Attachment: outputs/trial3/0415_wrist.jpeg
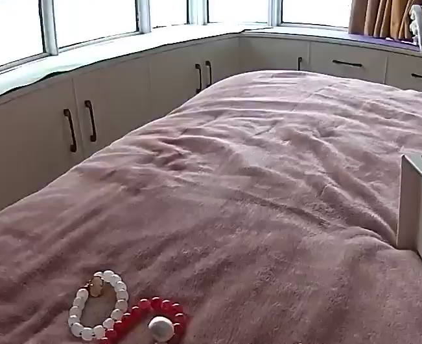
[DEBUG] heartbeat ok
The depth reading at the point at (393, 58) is 159.6 cm.
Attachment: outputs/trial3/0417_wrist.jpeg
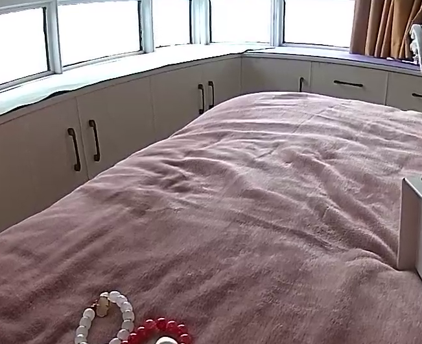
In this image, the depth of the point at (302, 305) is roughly 31.4 cm.
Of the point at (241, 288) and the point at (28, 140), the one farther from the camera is the point at (28, 140).
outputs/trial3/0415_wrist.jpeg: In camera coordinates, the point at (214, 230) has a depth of 39.1 cm.
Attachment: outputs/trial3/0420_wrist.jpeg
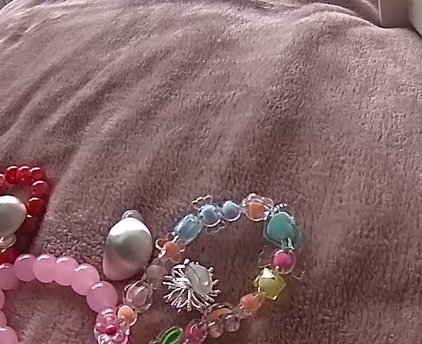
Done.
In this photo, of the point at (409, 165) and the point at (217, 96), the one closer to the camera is the point at (409, 165).
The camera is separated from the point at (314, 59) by 19.9 cm.
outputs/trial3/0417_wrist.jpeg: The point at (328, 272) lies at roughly 35.4 cm from the camera.
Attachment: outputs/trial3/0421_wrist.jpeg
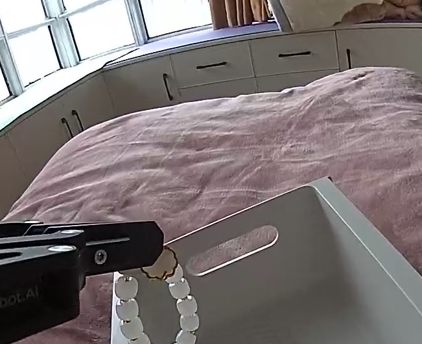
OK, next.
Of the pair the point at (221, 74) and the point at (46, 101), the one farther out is the point at (221, 74).
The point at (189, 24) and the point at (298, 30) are 95.7 cm apart.
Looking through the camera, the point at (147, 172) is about 64.0 cm away.
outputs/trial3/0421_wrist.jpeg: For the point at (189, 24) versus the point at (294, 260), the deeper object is the point at (189, 24).
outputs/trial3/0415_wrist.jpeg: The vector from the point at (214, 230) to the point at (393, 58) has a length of 155.0 cm.
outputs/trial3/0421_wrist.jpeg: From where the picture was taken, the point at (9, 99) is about 209.1 cm away.
